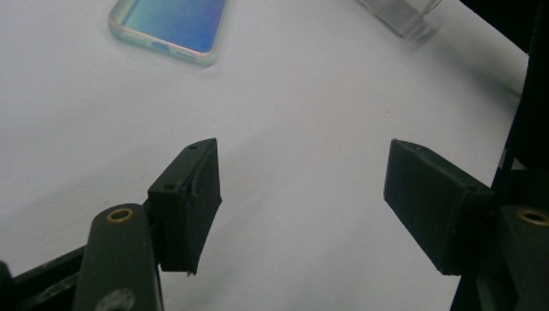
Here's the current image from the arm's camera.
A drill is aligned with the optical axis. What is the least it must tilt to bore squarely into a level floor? 35 deg.
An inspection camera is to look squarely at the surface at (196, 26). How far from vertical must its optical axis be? 3 deg.
